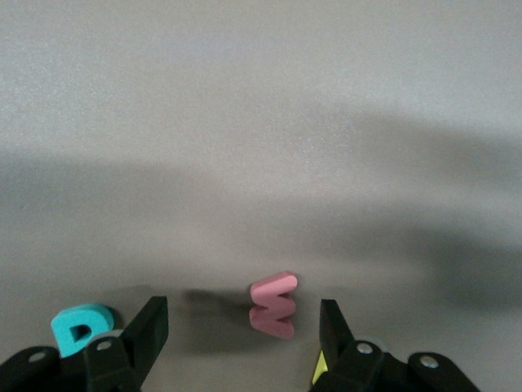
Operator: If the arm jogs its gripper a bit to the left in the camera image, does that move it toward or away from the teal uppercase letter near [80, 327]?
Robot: toward
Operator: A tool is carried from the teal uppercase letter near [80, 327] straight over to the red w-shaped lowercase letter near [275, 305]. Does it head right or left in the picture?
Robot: right
